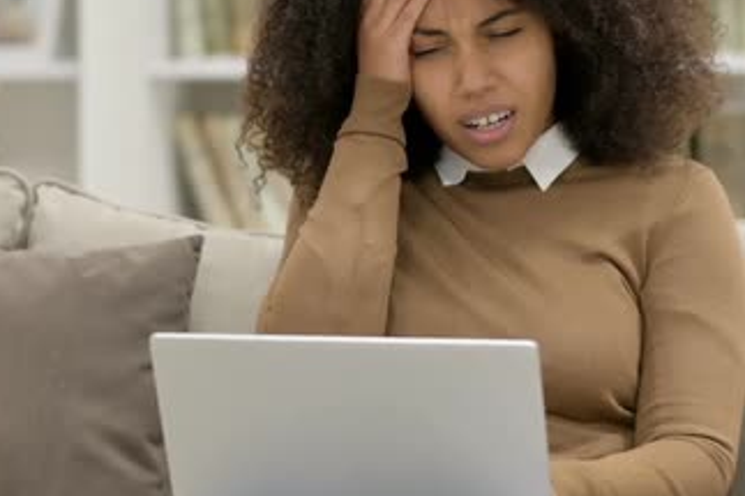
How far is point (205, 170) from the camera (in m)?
6.006
